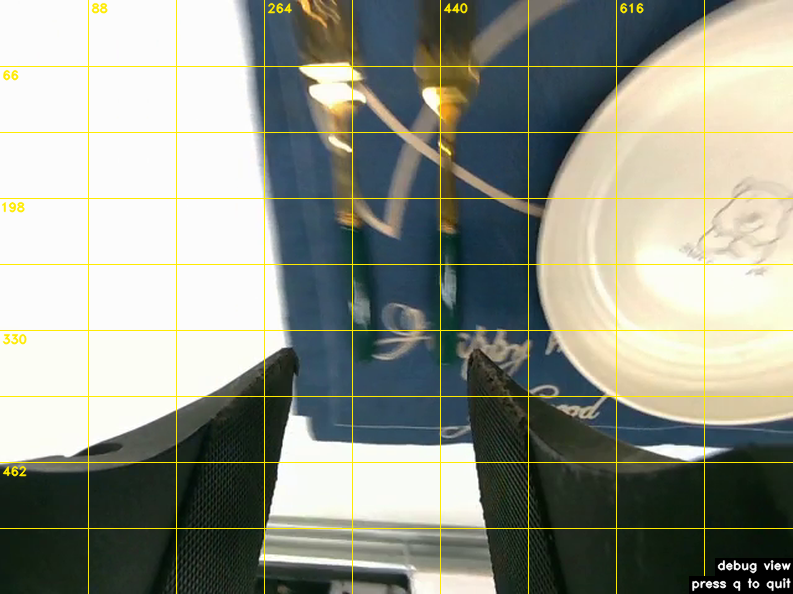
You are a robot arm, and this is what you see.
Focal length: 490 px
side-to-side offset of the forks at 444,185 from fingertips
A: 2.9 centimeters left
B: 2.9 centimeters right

B

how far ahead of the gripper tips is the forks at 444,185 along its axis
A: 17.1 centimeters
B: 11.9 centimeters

B

